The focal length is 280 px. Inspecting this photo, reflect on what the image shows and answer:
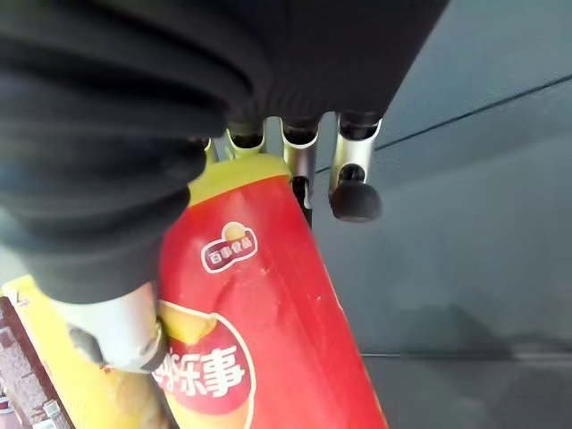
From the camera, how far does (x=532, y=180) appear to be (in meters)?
0.214

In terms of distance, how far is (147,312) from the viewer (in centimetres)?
7.4

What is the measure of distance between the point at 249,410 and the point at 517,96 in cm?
27.0

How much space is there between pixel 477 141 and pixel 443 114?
3.4 cm

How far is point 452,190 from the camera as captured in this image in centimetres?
24.2

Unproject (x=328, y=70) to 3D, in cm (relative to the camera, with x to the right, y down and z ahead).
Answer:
(1.2, -3.5, 6.3)

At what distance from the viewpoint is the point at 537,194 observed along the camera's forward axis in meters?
0.214

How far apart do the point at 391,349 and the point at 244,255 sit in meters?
0.280

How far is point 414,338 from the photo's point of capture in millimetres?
285

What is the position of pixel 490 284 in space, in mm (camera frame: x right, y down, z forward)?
(185, 48, 243)

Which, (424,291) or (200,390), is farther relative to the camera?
(424,291)

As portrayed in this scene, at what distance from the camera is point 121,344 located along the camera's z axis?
0.073m

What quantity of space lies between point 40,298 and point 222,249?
17.8 centimetres

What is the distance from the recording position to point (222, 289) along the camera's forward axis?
8.4cm

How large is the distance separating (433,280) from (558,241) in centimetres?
9.2

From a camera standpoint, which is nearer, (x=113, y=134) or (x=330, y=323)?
(x=113, y=134)

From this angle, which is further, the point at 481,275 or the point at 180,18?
the point at 481,275

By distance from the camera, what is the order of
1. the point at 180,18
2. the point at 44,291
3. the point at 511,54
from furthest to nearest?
the point at 511,54
the point at 44,291
the point at 180,18

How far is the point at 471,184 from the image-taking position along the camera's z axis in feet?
0.768

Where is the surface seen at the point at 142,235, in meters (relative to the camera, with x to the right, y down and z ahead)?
(-0.027, 0.002, 0.059)

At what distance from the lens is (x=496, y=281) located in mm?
240

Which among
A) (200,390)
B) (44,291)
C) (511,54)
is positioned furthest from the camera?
(511,54)
